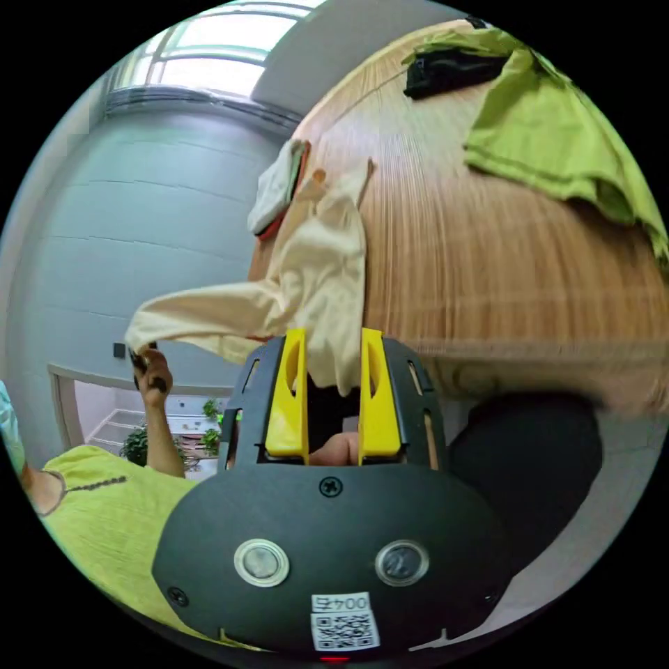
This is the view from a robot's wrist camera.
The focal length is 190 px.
Depth comparison between the spot at pixel (494, 300) and the spot at pixel (391, 392): which is farther?
A: the spot at pixel (391, 392) B: the spot at pixel (494, 300)
B
Camera-to-spot at pixel (235, 221) range?
A: 2.217 m B: 1.202 m C: 0.353 m D: 0.651 m
B
From this vantage point, how far off is the spot at pixel (224, 198)?
A: 1.118 m B: 0.602 m
A
What distance is the spot at pixel (478, 214) from the camera at?
A: 0.131 m B: 0.184 m
A
